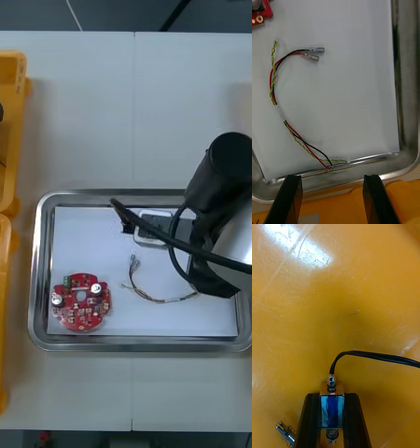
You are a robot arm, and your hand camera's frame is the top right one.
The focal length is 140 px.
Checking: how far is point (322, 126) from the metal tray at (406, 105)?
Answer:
11.7 centimetres
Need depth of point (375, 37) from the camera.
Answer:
16.2 centimetres
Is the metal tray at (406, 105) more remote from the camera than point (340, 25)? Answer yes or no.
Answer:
Yes
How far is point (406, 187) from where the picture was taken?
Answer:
23.2 centimetres
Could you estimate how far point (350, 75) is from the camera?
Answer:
17.4 centimetres
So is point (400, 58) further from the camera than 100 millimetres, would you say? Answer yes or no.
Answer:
Yes
